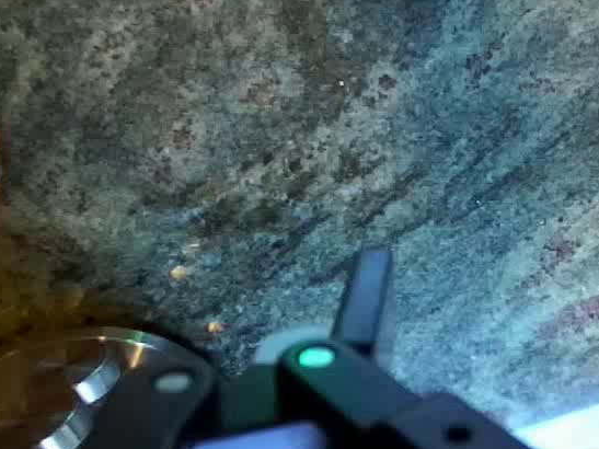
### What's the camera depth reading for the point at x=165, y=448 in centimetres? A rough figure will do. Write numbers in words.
Ten centimetres.

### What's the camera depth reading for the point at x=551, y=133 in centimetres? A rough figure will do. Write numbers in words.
Forty-nine centimetres.

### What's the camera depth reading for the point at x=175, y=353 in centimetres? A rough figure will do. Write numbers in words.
Fifty centimetres.

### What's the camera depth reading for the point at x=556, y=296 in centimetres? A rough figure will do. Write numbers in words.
Fifty-two centimetres.

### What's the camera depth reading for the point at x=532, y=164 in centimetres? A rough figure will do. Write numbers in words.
Fifty centimetres.

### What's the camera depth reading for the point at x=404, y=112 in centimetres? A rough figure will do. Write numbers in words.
Forty-nine centimetres.

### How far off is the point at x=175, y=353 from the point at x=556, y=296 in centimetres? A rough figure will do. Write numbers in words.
Twenty-five centimetres.

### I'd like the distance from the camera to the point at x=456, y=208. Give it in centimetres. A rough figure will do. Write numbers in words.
Fifty centimetres.

